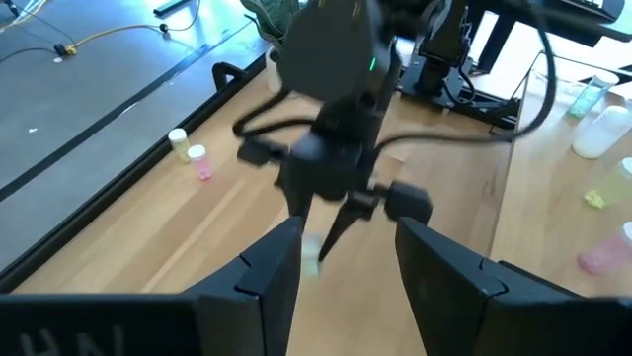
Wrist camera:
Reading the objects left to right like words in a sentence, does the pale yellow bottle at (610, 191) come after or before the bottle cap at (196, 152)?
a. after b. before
a. after

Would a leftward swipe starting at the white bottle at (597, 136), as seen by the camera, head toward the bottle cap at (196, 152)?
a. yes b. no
a. yes

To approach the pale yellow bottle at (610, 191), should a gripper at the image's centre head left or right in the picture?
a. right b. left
a. right

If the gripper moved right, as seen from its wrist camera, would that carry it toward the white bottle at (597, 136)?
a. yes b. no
a. yes

